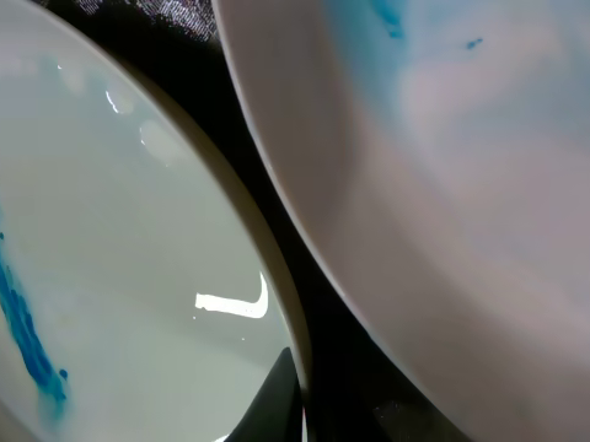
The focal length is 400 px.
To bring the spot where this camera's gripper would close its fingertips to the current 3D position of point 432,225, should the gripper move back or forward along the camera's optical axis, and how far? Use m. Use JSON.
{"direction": "back", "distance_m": 0.024}

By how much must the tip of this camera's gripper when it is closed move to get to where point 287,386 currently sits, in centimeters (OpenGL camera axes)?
(-0.5, 0.5, 2.3)

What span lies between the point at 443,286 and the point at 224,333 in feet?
0.19

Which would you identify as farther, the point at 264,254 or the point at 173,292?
the point at 173,292

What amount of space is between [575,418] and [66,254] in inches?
4.92

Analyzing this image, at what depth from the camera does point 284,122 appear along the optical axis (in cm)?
6.7

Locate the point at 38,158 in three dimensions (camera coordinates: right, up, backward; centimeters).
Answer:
(-6.8, 1.6, -10.7)

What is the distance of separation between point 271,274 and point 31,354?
0.11 m

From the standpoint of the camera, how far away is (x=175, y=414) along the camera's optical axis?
12.1 centimetres

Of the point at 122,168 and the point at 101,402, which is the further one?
the point at 101,402

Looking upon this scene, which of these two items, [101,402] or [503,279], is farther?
[101,402]

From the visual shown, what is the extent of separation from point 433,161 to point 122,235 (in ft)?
0.26

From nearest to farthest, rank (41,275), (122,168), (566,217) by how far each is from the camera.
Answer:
(566,217)
(122,168)
(41,275)

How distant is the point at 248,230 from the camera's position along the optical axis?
82mm

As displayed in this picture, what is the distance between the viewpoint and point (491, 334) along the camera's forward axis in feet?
0.22

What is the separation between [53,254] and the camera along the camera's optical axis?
0.12 metres

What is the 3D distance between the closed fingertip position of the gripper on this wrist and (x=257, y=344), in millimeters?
14

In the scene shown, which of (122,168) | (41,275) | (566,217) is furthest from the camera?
(41,275)

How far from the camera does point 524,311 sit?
6.8 centimetres

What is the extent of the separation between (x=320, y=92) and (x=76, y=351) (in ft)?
0.38

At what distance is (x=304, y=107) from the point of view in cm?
6.9

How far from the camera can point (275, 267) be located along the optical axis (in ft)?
0.27

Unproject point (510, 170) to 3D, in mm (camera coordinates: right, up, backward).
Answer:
(36, 8, -65)

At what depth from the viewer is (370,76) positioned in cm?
6.8

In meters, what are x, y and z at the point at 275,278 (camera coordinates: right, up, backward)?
(-0.004, -0.012, -0.082)

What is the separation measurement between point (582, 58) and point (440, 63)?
0.79 inches

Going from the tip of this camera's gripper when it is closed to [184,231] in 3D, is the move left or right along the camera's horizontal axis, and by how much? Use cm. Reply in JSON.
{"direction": "left", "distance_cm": 2.9}
